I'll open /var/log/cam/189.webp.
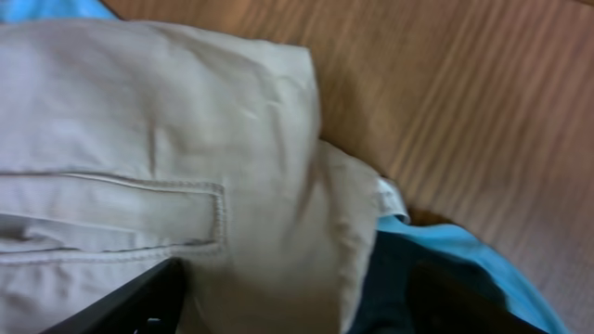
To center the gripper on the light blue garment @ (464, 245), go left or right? Right, as far as I can tell.
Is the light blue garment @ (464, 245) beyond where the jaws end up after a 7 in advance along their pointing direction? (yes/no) no
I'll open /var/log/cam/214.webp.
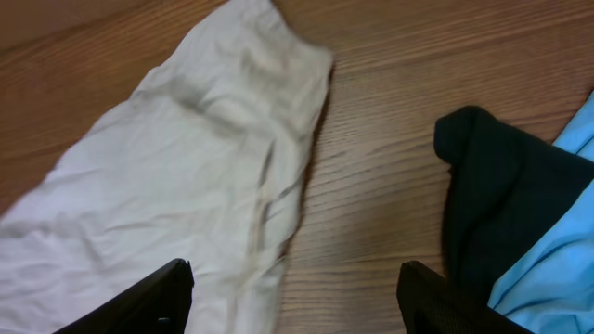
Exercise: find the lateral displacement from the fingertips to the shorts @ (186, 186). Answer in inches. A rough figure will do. Estimate: 5 in left.
